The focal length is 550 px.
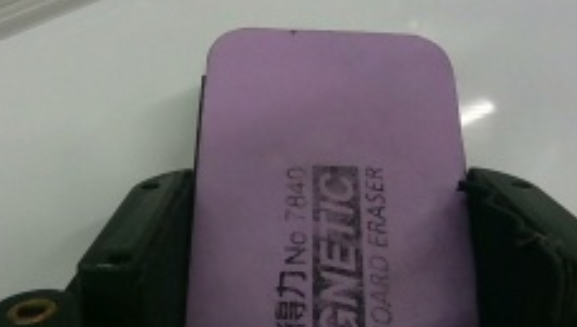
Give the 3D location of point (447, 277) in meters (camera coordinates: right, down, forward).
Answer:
(0.024, 0.018, 0.083)

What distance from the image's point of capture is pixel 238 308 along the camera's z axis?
0.260 ft

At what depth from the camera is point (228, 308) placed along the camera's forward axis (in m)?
0.079

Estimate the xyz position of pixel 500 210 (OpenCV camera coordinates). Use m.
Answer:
(0.031, 0.007, 0.080)

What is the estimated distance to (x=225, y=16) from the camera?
6.01 inches

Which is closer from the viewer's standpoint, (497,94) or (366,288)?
(366,288)

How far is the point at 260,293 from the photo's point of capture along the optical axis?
0.080 metres

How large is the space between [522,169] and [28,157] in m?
0.121

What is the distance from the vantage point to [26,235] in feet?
0.408

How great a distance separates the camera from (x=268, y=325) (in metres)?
0.078

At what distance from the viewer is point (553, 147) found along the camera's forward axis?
13.5cm

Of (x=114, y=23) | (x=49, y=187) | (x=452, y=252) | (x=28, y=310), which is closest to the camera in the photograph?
(x=28, y=310)

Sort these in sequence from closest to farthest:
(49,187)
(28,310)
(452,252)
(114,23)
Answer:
1. (28,310)
2. (452,252)
3. (49,187)
4. (114,23)

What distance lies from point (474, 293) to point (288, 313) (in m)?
0.029

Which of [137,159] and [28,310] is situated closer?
[28,310]

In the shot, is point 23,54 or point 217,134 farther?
point 23,54

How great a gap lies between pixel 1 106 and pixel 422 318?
117 millimetres

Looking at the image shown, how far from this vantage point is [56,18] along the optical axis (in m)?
0.152

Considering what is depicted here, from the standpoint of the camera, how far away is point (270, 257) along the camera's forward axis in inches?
3.28

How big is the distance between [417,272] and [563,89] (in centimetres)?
8.6

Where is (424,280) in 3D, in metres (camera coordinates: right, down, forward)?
(0.021, 0.018, 0.083)
